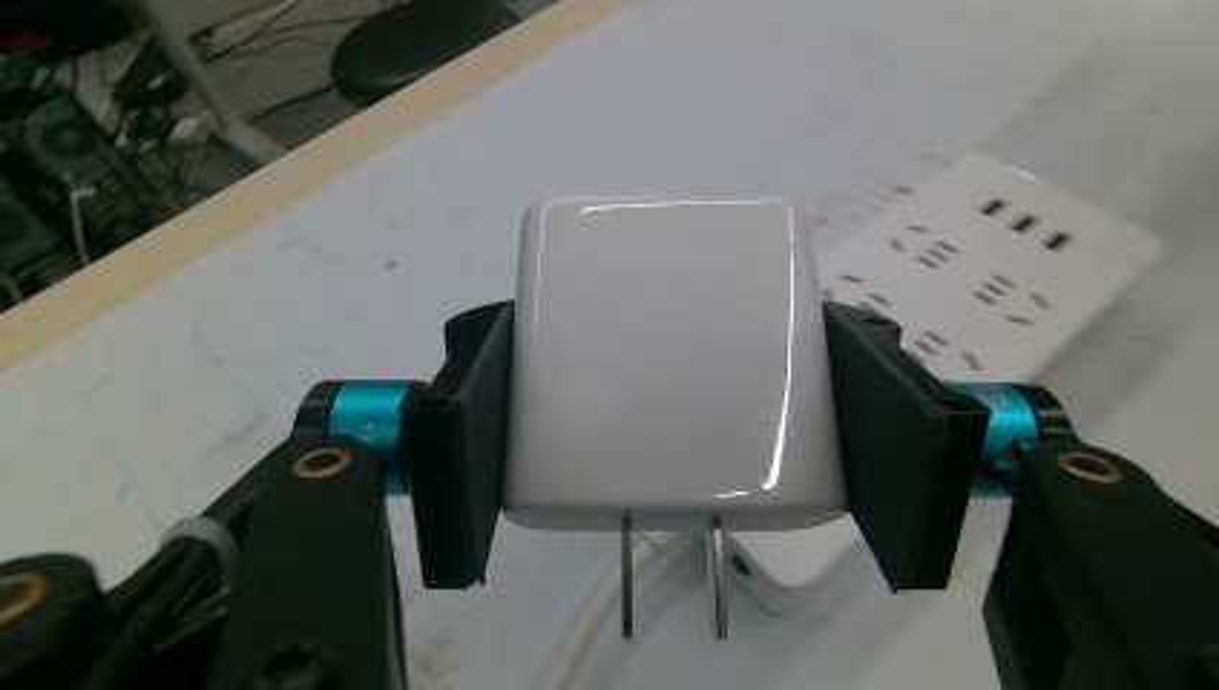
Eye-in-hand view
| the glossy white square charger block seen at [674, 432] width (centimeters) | 4.7 |
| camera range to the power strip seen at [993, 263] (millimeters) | 246 |
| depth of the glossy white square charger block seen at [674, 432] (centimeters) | 9.1 |
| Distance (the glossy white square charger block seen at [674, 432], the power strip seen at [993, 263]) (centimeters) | 21.6 |
